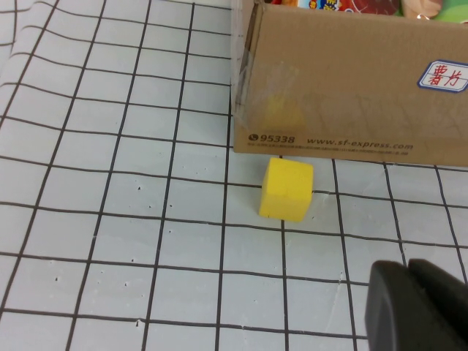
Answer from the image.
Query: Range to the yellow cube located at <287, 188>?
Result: 0.342 meters
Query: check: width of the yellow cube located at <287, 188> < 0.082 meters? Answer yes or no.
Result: yes
